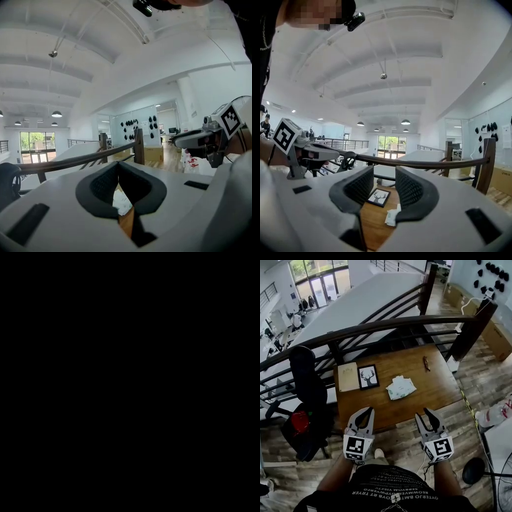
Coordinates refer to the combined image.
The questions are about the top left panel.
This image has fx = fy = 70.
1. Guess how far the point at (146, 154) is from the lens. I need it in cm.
Approximately 295.2 centimetres
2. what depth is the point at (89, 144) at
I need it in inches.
Approximately 83.2 inches
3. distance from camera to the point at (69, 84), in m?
Approximately 2.623 metres
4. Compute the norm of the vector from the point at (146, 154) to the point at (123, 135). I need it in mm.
Approximately 1690 millimetres
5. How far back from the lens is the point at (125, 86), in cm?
Approximately 173.7 centimetres
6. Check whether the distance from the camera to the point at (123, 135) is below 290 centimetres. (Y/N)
N
